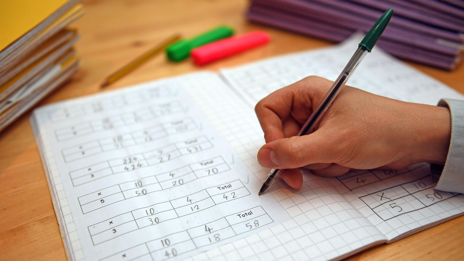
What's the real length of the ballpoint pen, longest dimension? Report lengths in centimetres. Format: JSON -> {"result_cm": 15.1}
Which one's nearer, the pink highlighter at x=228, y=47 or the ballpoint pen? Format: JSON -> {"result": "ballpoint pen"}
